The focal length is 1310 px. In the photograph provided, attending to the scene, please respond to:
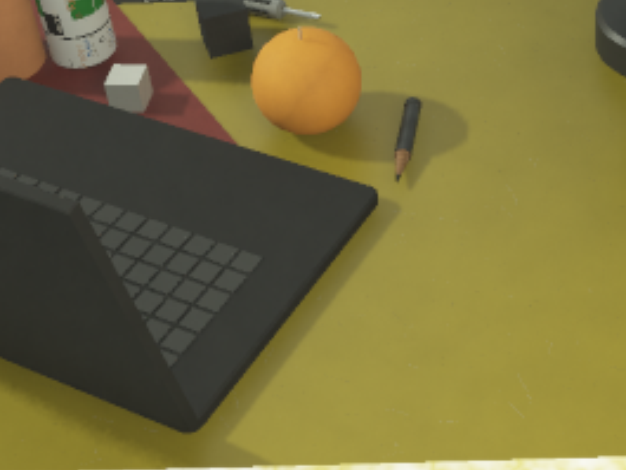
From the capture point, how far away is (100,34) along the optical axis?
3.469 feet

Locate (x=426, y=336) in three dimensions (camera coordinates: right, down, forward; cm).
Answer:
(7.1, 6.4, 82.4)

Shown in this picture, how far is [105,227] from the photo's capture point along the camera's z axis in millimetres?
910

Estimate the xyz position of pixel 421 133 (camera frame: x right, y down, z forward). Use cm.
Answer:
(8.1, -7.6, 97.2)

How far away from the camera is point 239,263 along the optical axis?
870mm

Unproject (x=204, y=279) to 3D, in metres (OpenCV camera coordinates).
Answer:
(-0.070, 0.029, 0.862)

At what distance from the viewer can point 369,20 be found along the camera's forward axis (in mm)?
1089

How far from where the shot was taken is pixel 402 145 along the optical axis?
944mm

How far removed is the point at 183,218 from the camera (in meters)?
0.91

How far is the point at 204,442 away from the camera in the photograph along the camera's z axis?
78.3 cm

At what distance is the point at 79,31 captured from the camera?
104.5 centimetres

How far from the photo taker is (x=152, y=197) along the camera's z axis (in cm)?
93.0
